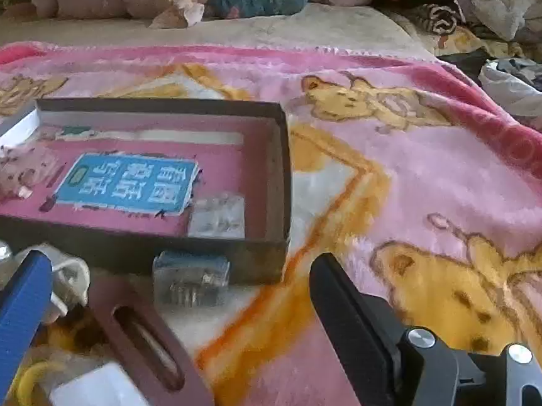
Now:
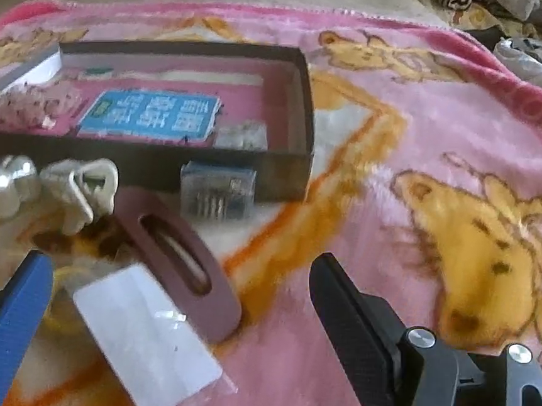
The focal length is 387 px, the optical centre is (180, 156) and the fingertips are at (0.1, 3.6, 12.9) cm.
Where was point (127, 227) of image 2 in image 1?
[101, 322]
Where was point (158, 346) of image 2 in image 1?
out of view
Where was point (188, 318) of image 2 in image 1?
out of view
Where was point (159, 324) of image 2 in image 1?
out of view
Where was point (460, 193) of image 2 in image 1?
[443, 261]
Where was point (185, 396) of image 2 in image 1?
out of view
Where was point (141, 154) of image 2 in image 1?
[114, 240]
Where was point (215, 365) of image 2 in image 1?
out of view
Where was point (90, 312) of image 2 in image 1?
out of view
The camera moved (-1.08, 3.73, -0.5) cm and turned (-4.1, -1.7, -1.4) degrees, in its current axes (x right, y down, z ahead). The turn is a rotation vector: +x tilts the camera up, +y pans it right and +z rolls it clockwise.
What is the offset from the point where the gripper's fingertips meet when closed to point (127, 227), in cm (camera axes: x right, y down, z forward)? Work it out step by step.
Same point in image 1: (101, 322)
Lens distortion: too large to triangulate
Depth ≈ 21.0 cm
Right of the camera = (x − centre x) × depth ÷ focal length = (127 − 180) × 21.0 ÷ 387 = -2.9 cm
Down from the camera = (y − centre y) × depth ÷ focal length = (227 − 156) × 21.0 ÷ 387 = 3.9 cm
Offset = (right, down, depth) − fingertips = (-2.9, 3.9, 21.0) − (0.1, 3.6, 12.9) = (-3.0, 0.3, 8.1) cm
Would the fingertips close on that exact spot? no
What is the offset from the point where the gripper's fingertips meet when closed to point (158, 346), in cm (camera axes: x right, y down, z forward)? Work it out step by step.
Same point in image 1: out of view, so can't triangulate
Depth ≈ 15.3 cm
Right of the camera ≈ -1.0 cm
Down from the camera ≈ 8.2 cm
Offset = (right, down, depth) − fingertips = (-1.0, 8.2, 15.3) − (0.1, 3.6, 12.9) = (-1.1, 4.6, 2.4) cm
Would the fingertips close on that exact spot? no
